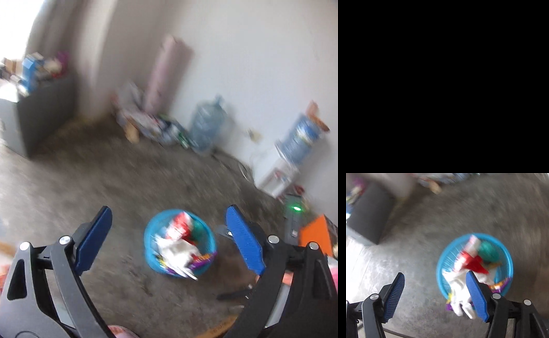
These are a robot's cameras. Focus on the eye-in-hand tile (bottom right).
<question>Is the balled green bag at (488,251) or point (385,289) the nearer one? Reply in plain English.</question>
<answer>It looks like point (385,289) is nearer.</answer>
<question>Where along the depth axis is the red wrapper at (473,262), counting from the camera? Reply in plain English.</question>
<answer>Depth: 324 mm.</answer>
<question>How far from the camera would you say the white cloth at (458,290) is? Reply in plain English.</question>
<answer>Around 329 mm.</answer>
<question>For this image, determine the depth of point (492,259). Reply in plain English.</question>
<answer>Maybe 356 mm.</answer>
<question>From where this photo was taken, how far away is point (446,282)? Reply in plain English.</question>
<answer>379 mm, roughly.</answer>
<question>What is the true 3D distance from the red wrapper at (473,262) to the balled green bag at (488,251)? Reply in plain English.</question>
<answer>It comes to 64 mm.</answer>
